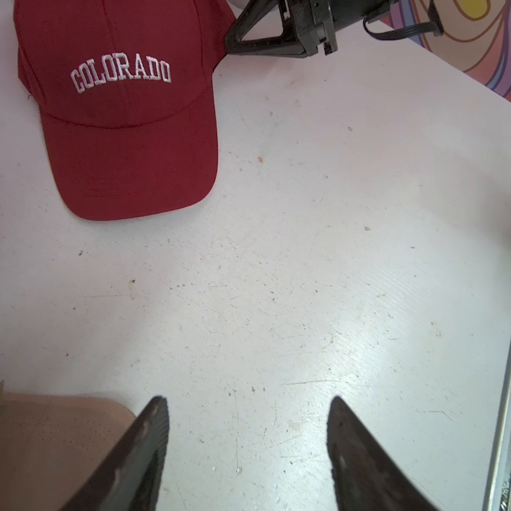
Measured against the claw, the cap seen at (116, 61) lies left.
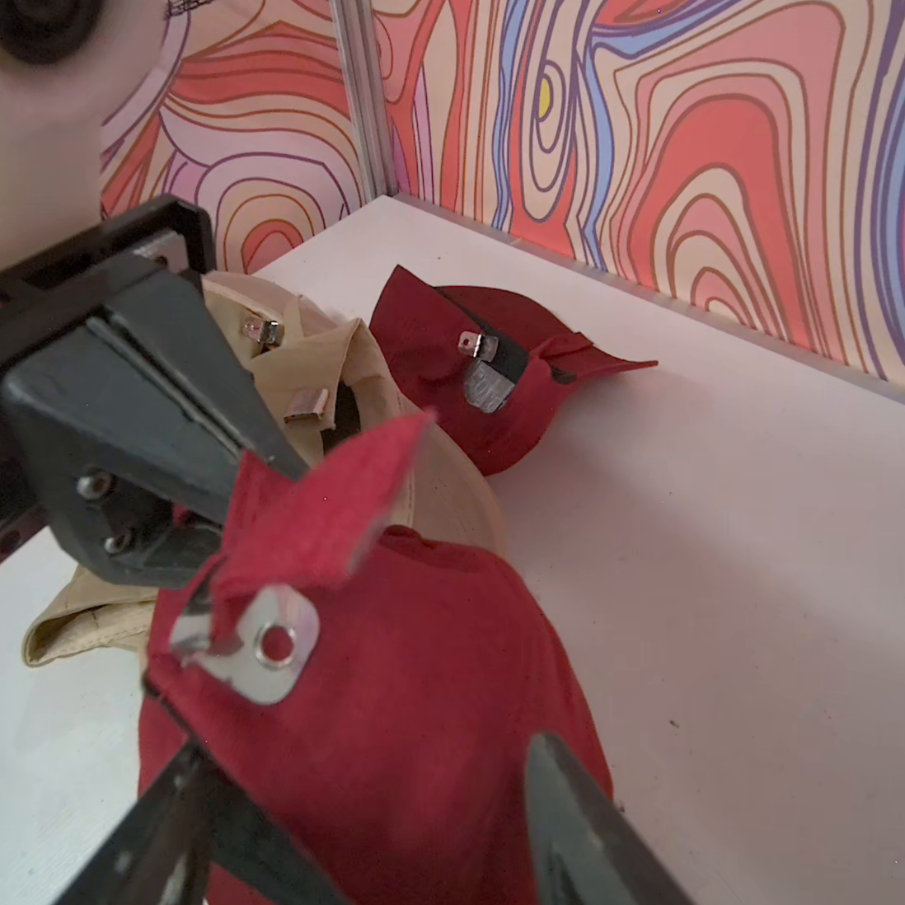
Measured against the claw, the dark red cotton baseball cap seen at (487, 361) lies right.
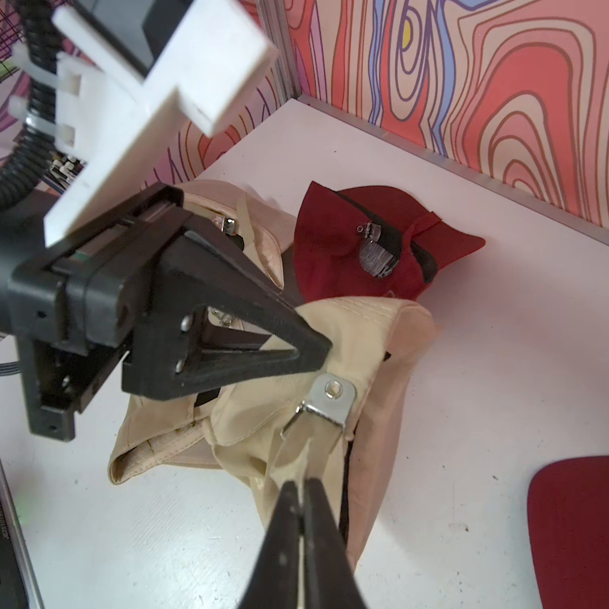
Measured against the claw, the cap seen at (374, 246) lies right.
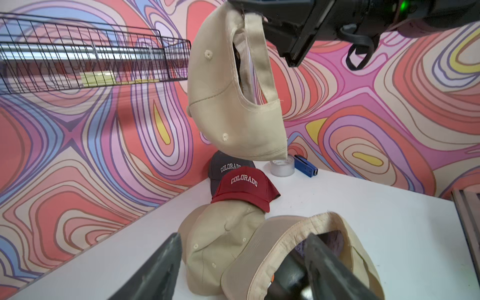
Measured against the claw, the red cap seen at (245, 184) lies right.
